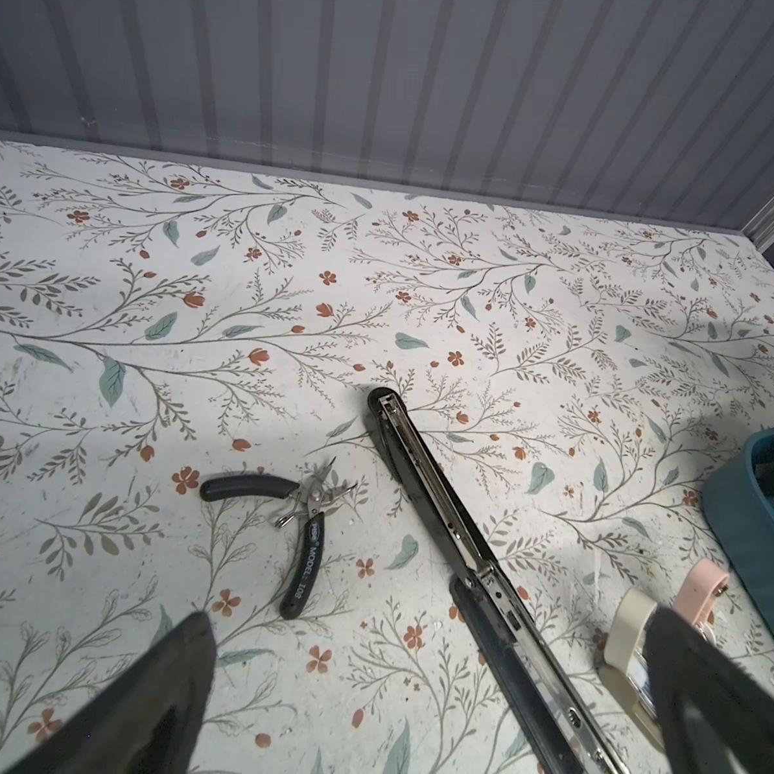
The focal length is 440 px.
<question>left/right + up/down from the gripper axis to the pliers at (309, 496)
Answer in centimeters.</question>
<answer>7.7 centimeters left, 10.6 centimeters down</answer>
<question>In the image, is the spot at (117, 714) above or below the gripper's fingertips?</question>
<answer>below</answer>
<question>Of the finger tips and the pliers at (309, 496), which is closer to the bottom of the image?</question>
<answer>the finger tips</answer>
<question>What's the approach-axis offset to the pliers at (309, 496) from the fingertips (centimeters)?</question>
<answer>~17.0 centimeters</answer>
